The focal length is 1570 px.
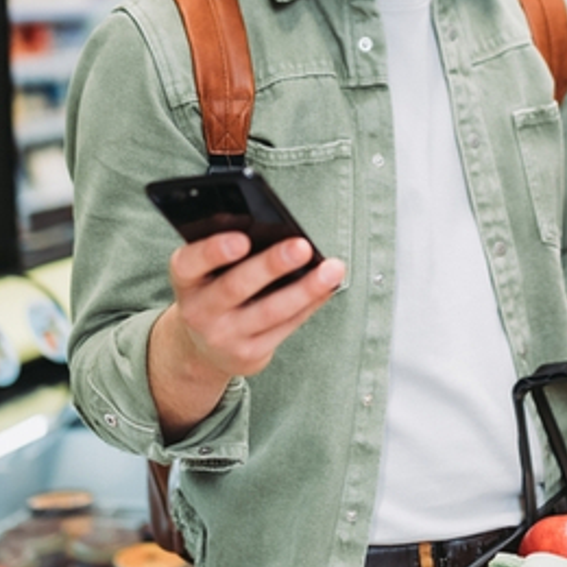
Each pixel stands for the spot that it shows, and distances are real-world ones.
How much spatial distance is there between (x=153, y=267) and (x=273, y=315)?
0.31 m

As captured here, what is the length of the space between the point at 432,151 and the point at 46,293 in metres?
1.77

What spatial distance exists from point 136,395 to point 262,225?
0.33m

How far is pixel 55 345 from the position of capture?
3226 millimetres

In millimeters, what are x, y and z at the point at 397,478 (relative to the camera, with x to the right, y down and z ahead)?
(122, 207, 1687)

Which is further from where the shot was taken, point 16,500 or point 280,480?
point 16,500

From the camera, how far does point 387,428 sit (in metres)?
1.69

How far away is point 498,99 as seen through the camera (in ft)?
5.80

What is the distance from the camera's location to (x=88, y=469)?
2929 mm

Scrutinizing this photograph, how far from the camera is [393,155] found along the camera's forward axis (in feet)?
5.49

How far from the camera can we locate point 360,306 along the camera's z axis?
1.64 meters

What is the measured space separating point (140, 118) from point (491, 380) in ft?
1.63

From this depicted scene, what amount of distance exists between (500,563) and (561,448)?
30 centimetres

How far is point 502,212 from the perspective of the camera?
68.5 inches

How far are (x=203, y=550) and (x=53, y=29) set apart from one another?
19.2 feet

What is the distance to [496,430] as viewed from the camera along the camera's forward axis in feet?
5.72

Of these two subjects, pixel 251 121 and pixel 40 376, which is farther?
pixel 40 376

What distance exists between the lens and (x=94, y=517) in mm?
2767

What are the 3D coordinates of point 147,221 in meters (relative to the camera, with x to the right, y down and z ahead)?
(-0.13, -0.06, 1.56)

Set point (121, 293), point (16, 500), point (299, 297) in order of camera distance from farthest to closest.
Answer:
point (16, 500), point (121, 293), point (299, 297)

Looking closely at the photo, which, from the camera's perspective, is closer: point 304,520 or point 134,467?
point 304,520

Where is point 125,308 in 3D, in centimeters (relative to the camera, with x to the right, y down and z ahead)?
(-15, 2, 157)

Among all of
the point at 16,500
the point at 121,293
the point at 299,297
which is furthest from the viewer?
the point at 16,500
